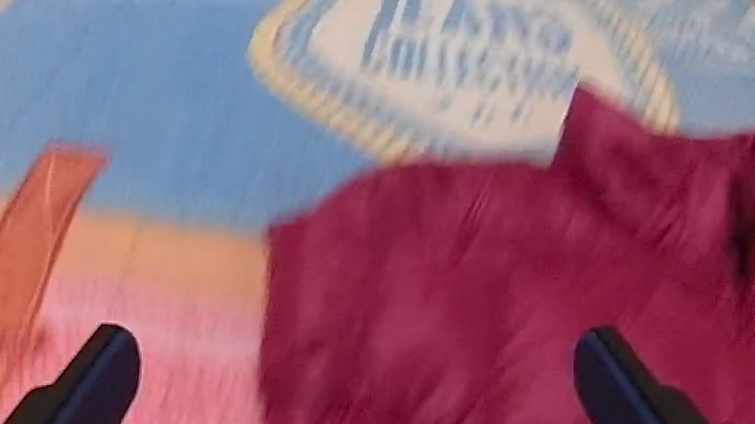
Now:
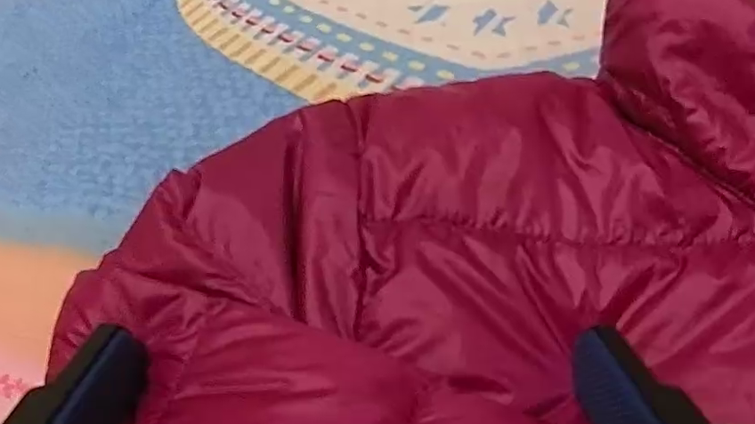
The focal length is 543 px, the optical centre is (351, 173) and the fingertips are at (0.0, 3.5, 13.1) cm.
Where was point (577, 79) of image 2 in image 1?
[541, 167]
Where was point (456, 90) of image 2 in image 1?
[478, 168]
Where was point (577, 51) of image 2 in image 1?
[536, 142]
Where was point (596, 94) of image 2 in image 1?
[555, 175]
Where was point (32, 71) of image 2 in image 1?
[124, 90]
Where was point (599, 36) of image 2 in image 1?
[554, 140]
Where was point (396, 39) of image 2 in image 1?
[423, 120]
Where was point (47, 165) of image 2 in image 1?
[178, 171]
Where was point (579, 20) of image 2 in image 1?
[536, 120]
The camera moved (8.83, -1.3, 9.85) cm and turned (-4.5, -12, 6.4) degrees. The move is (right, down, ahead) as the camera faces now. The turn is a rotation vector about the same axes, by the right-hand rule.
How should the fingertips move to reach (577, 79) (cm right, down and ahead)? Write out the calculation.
Same point in image 1: (541, 167)
Lens distortion: large, but it mostly cancels out here
Without the rotation = (541, 167) rotated by (4.5, 12, -6.4) degrees = (678, 91)
Parallax in x = 678 − 577 = 101 px
Pixels from centre = 678 − 351 = 327 px
Depth = (focal length × move right − pixels from centre × move ahead) ÷ parallax = (543 × 8.83 − 327 × 9.85) ÷ 101 = (4794.69 − 3220.95) ÷ 101 = 1573.74 ÷ 101 = 15.6 cm
Right of the camera ≈ 6.9 cm
Down from the camera ≈ -2.9 cm
From the fingertips = (right, down, depth) − fingertips = (6.9, -2.9, 15.6) − (0.0, 3.5, 13.1) = (6.9, -6.4, 2.5) cm
Between the fingers? no
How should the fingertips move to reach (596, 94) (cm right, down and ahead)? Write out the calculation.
Same point in image 1: (555, 175)
Lens distortion: large, but it mostly cancels out here
Without the rotation = (555, 175) rotated by (4.5, 12, -6.4) degrees = (696, 98)
Parallax in x = 696 − 596 = 100 px
Pixels from centre = 696 − 351 = 345 px
Depth = (focal length × move right − pixels from centre × move ahead) ÷ parallax = (543 × 8.83 − 345 × 9.85) ÷ 100 = (4794.69 − 3398.25) ÷ 100 = 1396.44 ÷ 100 = 14.0 cm
Right of the camera ≈ 6.8 cm
Down from the camera ≈ -2.2 cm
From the fingertips = (right, down, depth) − fingertips = (6.8, -2.2, 14.0) − (0.0, 3.5, 13.1) = (6.8, -5.7, 0.9) cm
Between the fingers? no
